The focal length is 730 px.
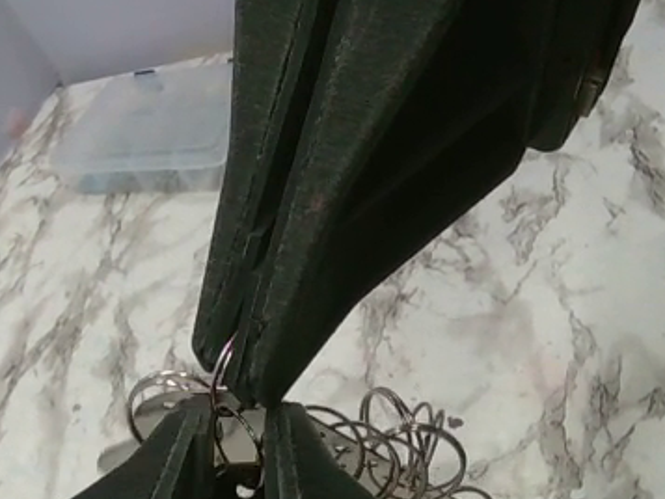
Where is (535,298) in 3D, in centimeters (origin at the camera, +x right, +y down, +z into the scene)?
(12.3, 3.1, 45.5)

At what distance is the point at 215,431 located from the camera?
0.460 ft

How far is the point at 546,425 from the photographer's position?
1.288 feet

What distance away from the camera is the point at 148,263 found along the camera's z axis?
60.4 centimetres

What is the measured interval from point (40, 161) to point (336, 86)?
757 millimetres

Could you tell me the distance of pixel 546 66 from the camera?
0.15 metres

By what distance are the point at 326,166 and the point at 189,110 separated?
57.5 cm

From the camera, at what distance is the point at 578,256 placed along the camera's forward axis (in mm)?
468

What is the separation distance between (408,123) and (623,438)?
0.987ft

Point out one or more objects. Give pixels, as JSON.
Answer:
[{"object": "keyring", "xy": [164, 401]}]

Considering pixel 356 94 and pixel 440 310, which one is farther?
pixel 440 310

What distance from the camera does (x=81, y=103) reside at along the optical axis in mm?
863

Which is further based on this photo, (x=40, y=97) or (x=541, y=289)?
(x=40, y=97)

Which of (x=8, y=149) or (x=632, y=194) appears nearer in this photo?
(x=632, y=194)

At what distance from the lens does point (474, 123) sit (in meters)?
0.14

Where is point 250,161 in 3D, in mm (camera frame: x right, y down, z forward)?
(-14, -15, 125)

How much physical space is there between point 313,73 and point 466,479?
314 mm

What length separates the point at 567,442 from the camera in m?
0.38
